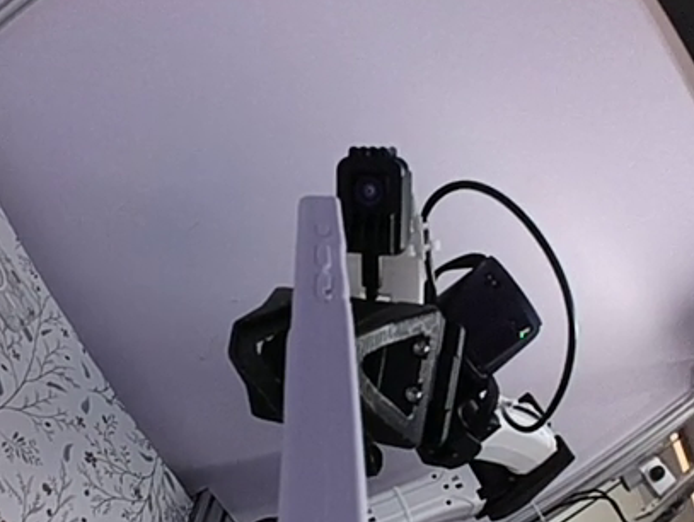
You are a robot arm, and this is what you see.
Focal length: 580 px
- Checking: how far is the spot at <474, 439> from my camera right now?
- 39.0 cm.
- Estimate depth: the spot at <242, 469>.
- 74.3 cm.
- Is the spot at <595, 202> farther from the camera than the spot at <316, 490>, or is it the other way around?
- The spot at <595, 202>.
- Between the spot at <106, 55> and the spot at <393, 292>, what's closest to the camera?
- The spot at <393, 292>.
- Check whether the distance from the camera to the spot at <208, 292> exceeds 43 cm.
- Yes.
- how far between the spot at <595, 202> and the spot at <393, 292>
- 56.3 cm.
